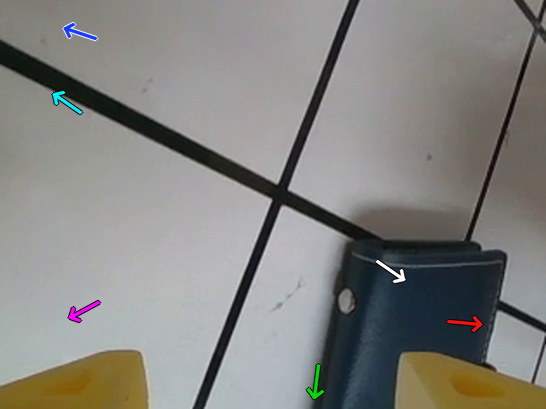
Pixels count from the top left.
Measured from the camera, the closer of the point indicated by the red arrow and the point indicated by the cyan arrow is the point indicated by the cyan arrow.
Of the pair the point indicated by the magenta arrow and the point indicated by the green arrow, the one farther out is the point indicated by the green arrow.
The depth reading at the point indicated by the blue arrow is 120 millimetres.
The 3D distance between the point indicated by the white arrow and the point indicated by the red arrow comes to 47 millimetres.
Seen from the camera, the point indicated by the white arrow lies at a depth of 195 millimetres.
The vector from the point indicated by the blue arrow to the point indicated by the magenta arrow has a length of 56 millimetres.
